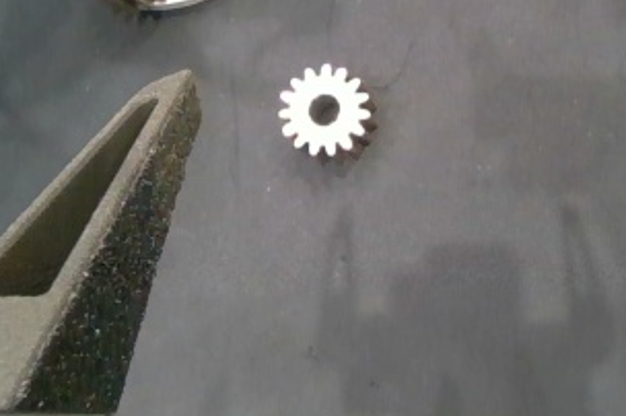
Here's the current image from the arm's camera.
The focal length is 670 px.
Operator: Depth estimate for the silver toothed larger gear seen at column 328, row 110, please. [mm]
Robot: Depth: 314 millimetres.
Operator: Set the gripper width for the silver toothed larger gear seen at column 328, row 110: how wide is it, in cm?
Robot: About 4.0 centimetres across.
